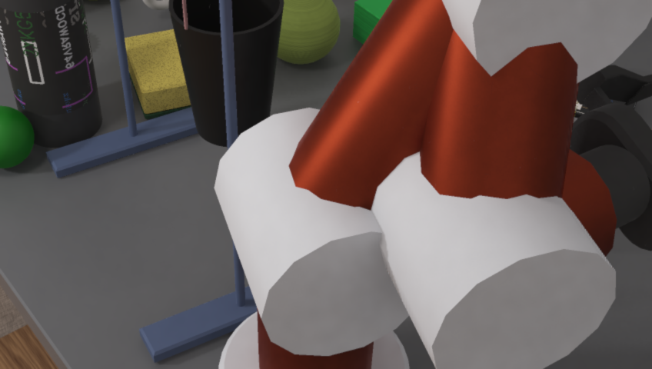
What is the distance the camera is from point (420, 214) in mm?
525

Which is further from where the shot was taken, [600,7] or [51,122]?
[51,122]

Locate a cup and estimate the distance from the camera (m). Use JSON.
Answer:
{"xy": [209, 63], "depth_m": 0.699}

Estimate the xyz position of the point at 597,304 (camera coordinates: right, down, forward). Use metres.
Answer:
(0.145, 0.064, 0.529)

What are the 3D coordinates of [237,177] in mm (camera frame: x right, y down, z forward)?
(-54, -4, 613)

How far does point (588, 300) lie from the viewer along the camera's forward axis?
1.718ft

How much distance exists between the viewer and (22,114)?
90.2cm

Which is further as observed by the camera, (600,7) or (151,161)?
(151,161)

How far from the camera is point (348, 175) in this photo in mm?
558

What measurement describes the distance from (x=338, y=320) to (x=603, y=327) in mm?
295

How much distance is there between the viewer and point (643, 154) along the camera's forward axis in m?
0.614

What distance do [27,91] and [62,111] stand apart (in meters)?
0.036

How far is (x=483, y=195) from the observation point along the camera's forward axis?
1.679ft

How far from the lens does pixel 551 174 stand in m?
0.519

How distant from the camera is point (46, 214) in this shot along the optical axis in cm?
87.2

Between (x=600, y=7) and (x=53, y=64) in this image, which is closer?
(x=600, y=7)

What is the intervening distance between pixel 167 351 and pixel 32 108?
0.946 ft

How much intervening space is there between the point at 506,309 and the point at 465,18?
148 mm
